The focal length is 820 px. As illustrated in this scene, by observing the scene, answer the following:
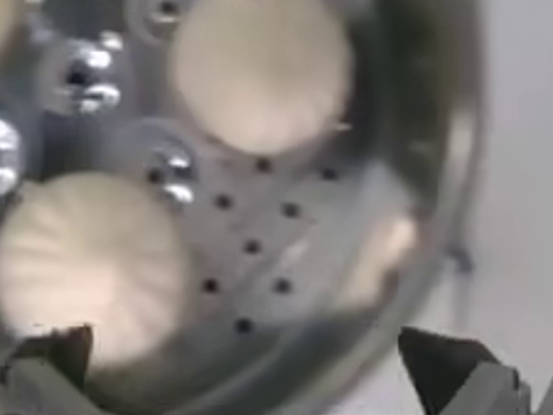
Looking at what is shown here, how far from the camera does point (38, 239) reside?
0.29 meters

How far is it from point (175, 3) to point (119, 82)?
4.3cm

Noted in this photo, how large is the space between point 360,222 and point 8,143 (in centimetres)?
15.4

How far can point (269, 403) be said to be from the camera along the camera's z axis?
0.994 feet

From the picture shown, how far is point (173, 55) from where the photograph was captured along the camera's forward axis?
34.3cm

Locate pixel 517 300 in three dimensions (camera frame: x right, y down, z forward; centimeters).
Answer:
(15.9, 6.1, 56.1)

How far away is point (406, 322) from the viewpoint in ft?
0.97

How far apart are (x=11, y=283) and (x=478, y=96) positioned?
0.19m

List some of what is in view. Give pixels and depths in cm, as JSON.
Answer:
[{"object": "baozi", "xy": [259, 60], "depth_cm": 32.2}]

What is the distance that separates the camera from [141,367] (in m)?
0.33

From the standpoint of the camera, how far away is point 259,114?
1.072 feet

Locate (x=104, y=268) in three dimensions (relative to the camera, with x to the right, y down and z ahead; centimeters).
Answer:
(-6.2, 2.2, 29.2)

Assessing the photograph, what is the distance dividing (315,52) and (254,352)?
0.419 ft

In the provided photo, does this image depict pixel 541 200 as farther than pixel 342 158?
Yes

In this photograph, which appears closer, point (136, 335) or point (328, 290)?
point (136, 335)

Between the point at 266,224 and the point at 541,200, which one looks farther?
the point at 541,200

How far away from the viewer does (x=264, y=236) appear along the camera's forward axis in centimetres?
35.4

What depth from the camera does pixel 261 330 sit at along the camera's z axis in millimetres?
352
